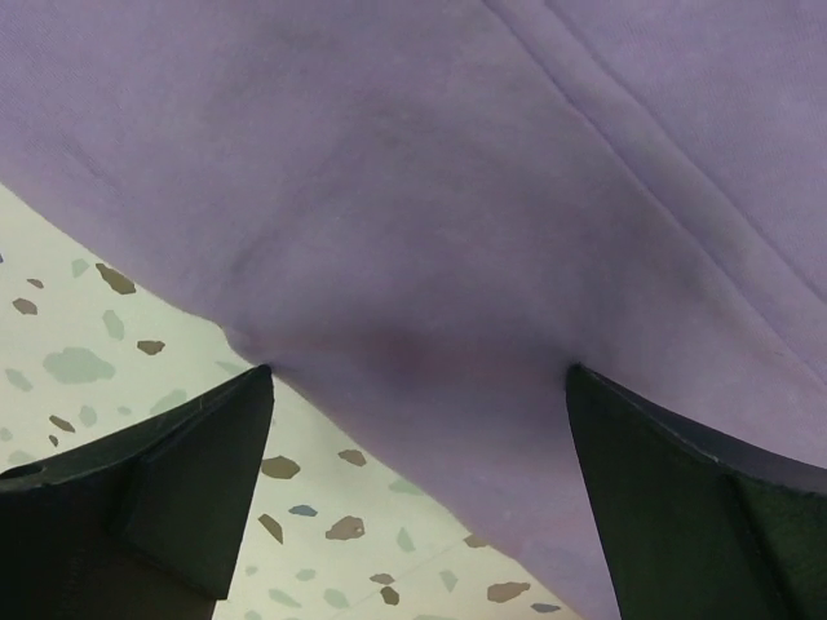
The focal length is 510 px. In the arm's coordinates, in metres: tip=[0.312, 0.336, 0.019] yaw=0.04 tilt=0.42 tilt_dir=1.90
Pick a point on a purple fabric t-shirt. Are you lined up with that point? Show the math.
Purple fabric t-shirt: at (427, 206)
Spot straight below the gripper: (422, 366)
Gap right in the picture ≈ 0.002 m
Gap up in the picture ≈ 0.050 m
Picture right, in the arm's axes = (cos(yaw), sin(yaw)) = (cos(0.04), sin(0.04)) = (0.999, 0.040)
Picture up, in the arm's axes = (-sin(yaw), cos(yaw)) = (-0.040, 0.999)
Move = gap right × picture right + gap up × picture up = 0.002 × (0.999, 0.040) + 0.050 × (-0.040, 0.999) = (0.000, 0.050) m
New position = tip + move = (0.312, 0.336) + (0.000, 0.050) = (0.312, 0.386) m
Distance to move = √(0.000² + 0.050²) = 0.050 m
Lined up (within 0.02 m)? 0.050 ≥ 0.02, so no
